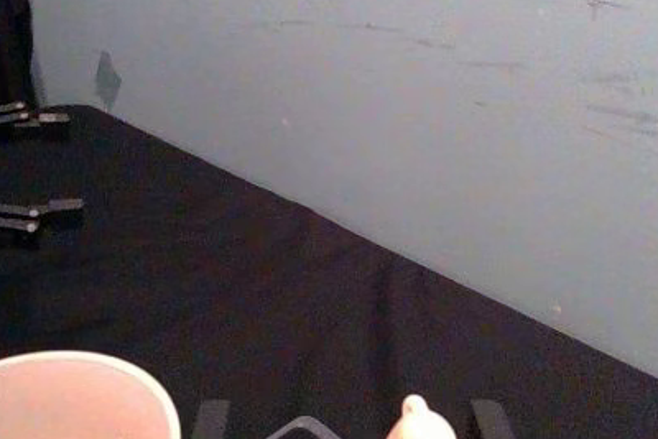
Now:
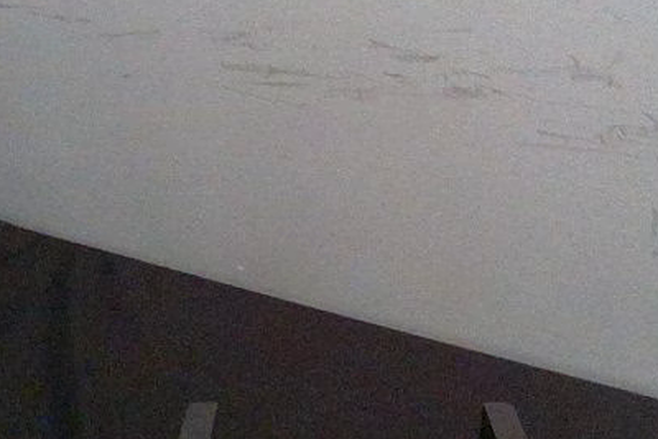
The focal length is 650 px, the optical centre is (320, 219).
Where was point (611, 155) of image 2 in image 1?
out of view
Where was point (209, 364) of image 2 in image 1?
[524, 405]
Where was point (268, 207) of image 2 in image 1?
[606, 257]
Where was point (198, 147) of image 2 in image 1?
[540, 183]
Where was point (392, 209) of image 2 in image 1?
out of view
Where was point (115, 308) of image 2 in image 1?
[431, 325]
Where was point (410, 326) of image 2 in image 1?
out of view
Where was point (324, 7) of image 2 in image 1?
out of view
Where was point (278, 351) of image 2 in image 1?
[598, 409]
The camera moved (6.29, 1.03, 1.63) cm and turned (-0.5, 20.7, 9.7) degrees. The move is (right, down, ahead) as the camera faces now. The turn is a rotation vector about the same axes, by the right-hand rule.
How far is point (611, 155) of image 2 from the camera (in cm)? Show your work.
Same point in image 1: out of view, so can't triangulate
Depth by eye ≈ 34.3 cm
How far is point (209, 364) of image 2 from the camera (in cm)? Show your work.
Same point in image 1: (524, 405)
Lens distortion: small
With the camera's turn undone = (524, 405) rotated by (0.5, -20.7, -9.7) degrees = (310, 374)
Parallax in x = 310 − 209 = 101 px
Pixels from centre = 310 − 320 = -10 px
Depth = (focal length × move right − pixels from centre × move ahead) / parallax = (650 × 6.29 − (-10) × 1.63) / 101 = (4088.5 − (-16.3)) / 101 = 4104.8 / 101 = 40.6 cm
